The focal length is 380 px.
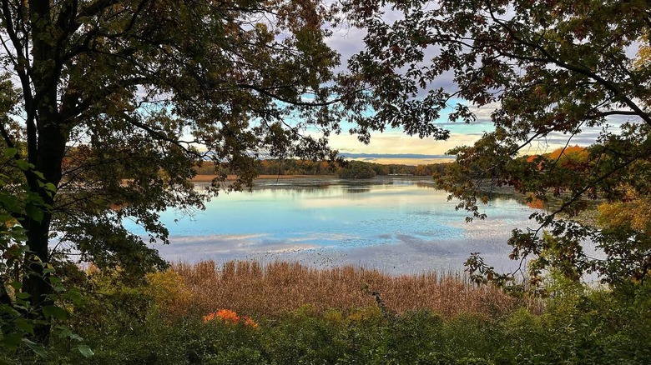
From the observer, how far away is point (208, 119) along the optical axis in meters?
6.92

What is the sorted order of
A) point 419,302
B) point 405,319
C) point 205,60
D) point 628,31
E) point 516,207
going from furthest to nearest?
point 516,207 → point 419,302 → point 405,319 → point 628,31 → point 205,60

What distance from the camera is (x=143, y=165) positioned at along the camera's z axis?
688 cm

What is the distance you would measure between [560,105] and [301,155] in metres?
4.61

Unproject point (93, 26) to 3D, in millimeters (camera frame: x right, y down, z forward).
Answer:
(-3028, -2038, 4914)

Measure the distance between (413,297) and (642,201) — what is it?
31.0ft

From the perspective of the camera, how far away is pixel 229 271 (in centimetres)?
1777

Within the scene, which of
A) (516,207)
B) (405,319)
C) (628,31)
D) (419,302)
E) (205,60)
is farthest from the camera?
(516,207)

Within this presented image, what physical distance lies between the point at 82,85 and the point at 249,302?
11490 mm

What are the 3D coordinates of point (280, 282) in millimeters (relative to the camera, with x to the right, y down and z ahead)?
(-2005, 4515, 16938)

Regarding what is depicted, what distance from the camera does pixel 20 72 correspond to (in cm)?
585

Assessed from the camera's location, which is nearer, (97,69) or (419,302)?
(97,69)

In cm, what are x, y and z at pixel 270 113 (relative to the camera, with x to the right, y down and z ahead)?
(-106, -134, 732)

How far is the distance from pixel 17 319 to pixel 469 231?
31.7 m

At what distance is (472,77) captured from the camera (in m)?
5.92

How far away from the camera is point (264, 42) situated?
7312mm

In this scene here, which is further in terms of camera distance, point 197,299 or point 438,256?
point 438,256

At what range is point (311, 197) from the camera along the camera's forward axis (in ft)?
210

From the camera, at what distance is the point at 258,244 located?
28828 mm

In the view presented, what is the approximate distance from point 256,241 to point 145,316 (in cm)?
2224

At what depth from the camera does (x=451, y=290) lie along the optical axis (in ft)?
50.8

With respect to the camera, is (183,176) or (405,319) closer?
(183,176)

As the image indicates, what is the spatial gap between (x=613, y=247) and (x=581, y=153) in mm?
2406
